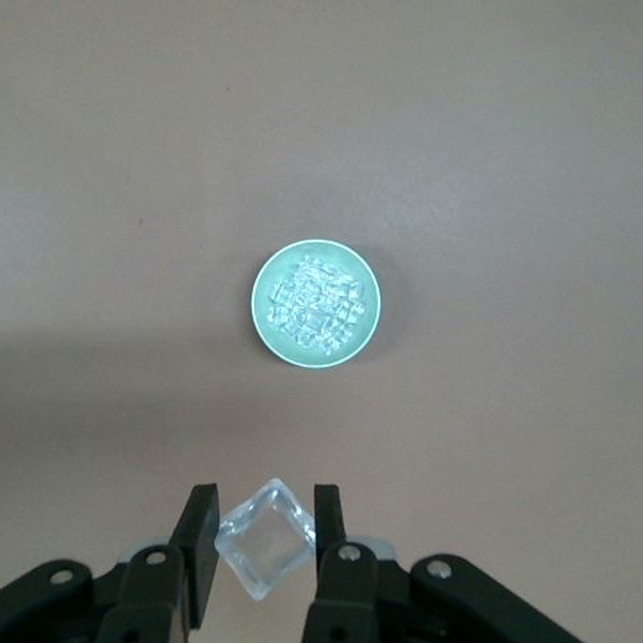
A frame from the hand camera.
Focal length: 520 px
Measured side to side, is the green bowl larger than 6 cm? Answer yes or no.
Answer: yes
